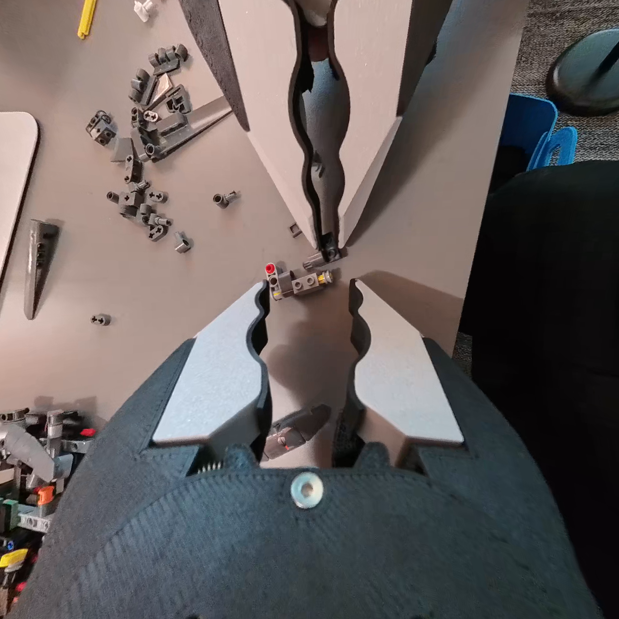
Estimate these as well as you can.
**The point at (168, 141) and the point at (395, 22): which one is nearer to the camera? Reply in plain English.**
That's the point at (395, 22).

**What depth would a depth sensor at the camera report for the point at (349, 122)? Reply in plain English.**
Depth: 10.3cm.

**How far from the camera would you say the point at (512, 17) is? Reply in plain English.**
Roughly 14.2cm.

